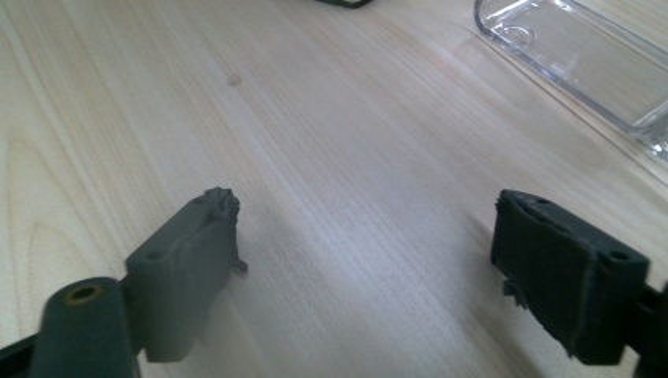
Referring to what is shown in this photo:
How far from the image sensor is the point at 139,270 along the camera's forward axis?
0.195 feet

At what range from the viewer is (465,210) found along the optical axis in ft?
0.363

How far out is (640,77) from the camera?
0.136 meters

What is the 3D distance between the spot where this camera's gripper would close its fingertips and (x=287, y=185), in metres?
0.026

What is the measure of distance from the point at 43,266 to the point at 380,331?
103 millimetres

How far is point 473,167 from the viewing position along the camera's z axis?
0.387 feet

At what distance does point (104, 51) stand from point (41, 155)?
0.177ft

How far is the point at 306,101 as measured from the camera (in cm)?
13.2

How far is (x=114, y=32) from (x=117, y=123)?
0.054m

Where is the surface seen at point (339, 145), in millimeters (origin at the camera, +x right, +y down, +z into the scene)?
(2, -16, 123)

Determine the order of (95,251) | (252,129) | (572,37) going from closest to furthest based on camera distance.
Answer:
1. (95,251)
2. (252,129)
3. (572,37)

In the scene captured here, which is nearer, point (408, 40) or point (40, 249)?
point (40, 249)

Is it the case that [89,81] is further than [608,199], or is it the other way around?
[89,81]

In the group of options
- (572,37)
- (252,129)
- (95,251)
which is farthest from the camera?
(572,37)

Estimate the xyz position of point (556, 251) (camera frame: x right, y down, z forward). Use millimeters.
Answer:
(46, 13, 69)

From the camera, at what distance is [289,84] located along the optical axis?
0.136m

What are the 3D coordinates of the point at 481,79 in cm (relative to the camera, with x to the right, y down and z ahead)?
(6.0, -4.4, 13.7)

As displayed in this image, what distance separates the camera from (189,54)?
0.477 ft

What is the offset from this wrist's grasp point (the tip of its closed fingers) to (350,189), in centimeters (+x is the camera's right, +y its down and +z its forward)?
(-0.3, -0.8, 0.2)

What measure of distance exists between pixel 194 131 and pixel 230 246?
0.056 m

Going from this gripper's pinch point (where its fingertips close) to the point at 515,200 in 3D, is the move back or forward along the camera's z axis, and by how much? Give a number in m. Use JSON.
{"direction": "back", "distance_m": 0.029}

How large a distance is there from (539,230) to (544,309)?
17mm

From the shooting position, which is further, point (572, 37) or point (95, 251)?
point (572, 37)

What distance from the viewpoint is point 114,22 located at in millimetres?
156

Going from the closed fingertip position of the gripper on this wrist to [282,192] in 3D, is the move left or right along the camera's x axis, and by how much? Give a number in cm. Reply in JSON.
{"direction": "left", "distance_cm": 2.6}

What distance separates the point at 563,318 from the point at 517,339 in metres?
0.029

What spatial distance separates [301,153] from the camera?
121 millimetres
